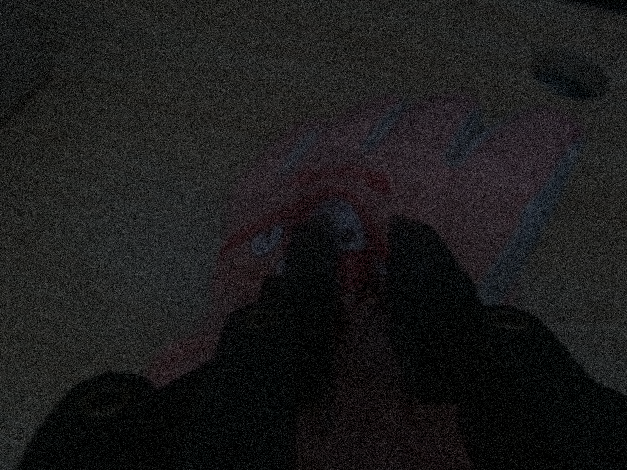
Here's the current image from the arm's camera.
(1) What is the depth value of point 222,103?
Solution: Its depth is about 0.249 metres.
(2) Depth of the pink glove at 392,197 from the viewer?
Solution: It's about 0.121 metres away.
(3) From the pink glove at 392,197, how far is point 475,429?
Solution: Approximately 0.067 metres.
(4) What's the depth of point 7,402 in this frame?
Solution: Somewhere near 0.162 metres.
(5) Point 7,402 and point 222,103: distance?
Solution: It's about 0.178 metres.
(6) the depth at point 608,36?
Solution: It's 0.297 metres away.
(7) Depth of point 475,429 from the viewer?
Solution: Approximately 0.070 metres.
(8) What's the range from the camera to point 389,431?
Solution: Point 389,431 sits about 0.089 metres away.
